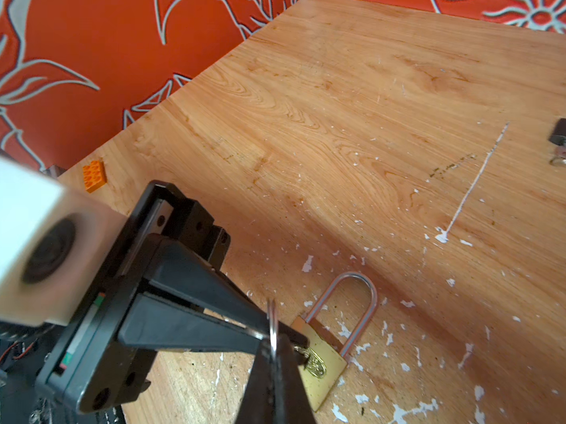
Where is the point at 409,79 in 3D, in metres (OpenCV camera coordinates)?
(0.194, -0.193, 0.412)

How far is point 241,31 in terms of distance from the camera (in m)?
0.646

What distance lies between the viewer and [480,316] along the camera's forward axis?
0.797 feet

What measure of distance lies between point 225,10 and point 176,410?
27.62 inches

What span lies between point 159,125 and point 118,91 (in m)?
0.133

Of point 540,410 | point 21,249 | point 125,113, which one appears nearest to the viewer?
point 21,249

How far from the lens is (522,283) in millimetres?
248

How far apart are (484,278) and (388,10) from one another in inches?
20.30

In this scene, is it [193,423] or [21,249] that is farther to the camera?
[193,423]

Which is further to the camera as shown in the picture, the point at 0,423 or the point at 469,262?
the point at 0,423

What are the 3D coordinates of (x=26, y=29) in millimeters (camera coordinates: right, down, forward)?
(-426, -285, 414)

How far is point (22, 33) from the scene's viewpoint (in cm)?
41.3

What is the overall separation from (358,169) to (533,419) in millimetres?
253

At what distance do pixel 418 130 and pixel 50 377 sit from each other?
0.407 metres

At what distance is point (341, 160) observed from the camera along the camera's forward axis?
0.364m

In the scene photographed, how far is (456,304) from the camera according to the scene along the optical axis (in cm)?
25.1

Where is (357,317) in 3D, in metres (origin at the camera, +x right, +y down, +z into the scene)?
(0.070, 0.093, 0.265)

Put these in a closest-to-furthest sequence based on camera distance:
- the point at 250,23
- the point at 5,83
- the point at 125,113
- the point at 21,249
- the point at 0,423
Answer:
the point at 21,249, the point at 0,423, the point at 5,83, the point at 125,113, the point at 250,23

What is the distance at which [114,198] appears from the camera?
0.437 m

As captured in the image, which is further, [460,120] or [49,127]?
[49,127]

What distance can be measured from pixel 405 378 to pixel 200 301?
20.1cm

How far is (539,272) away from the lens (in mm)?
249

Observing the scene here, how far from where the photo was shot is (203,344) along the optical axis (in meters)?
0.117
